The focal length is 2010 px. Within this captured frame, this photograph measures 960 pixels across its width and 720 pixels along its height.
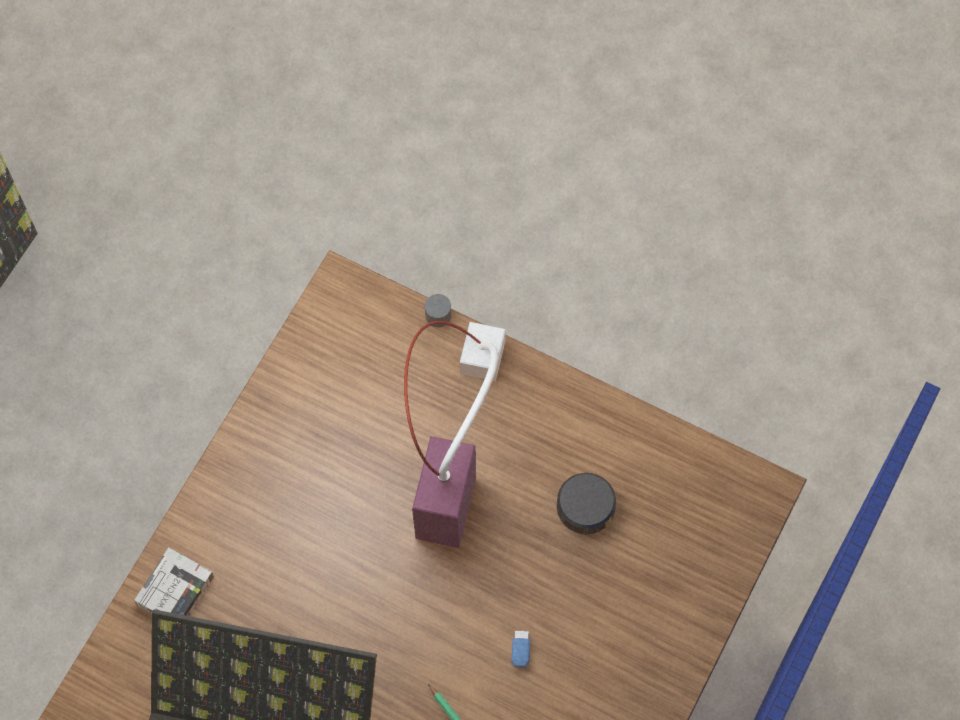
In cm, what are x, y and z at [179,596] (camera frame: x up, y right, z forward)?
(-33.5, -42.5, 285.1)

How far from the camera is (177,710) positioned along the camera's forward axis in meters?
2.79

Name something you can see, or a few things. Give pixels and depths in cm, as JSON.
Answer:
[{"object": "can", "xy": [586, 503], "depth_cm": 289.3}, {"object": "box", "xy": [174, 585], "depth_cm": 285.7}]

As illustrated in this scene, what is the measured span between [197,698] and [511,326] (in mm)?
1348

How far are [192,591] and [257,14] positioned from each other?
5.619 ft

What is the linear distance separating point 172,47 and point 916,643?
1.91 m

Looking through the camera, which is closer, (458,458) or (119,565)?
(458,458)

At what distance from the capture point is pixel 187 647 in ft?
8.91

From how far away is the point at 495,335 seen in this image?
2984 millimetres

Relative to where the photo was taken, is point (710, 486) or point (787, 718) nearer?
point (710, 486)

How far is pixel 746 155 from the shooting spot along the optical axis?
4.07 metres

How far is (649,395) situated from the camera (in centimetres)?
386.4

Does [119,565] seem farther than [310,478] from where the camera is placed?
Yes

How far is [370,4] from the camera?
4.21 m

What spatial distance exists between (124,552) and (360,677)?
117.0 centimetres

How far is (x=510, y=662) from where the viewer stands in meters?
2.84

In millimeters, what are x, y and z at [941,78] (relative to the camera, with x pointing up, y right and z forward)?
(578, 948, 4137)

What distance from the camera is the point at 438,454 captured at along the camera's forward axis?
9.236ft
